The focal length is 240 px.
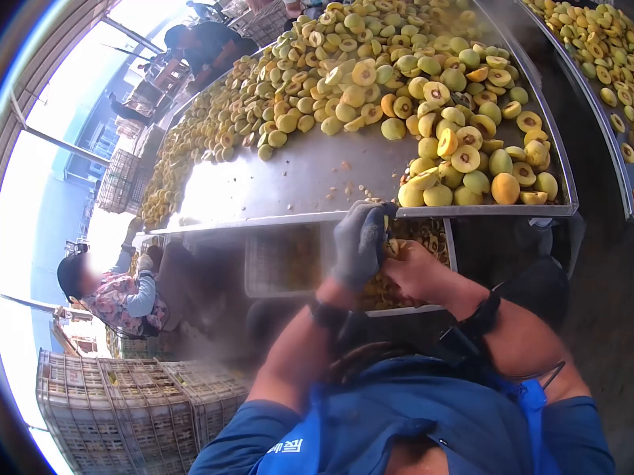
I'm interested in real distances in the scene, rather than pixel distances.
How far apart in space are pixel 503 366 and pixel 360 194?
45.9cm

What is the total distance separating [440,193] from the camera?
0.443m

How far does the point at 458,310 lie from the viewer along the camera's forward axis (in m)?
0.283

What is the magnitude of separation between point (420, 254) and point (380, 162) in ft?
1.006

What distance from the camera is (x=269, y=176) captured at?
73.3 centimetres

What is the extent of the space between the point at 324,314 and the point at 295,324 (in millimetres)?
56

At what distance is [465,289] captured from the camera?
276 mm

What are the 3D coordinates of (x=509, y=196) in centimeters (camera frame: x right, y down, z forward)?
(34.8, -7.9, 34.0)

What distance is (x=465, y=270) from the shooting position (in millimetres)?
628

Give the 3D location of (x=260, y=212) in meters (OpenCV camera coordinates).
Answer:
(-0.172, -0.074, 0.721)

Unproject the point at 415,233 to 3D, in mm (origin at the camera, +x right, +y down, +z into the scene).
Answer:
(310, -13, 725)

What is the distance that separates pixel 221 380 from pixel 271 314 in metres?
0.541

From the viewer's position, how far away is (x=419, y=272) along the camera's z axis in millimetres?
310

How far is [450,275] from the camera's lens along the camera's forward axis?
294 millimetres

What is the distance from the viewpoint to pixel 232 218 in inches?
31.44

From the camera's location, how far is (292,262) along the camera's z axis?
1020mm

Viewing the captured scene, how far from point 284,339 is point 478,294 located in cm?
29.9

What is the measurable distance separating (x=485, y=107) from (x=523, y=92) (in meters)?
0.152
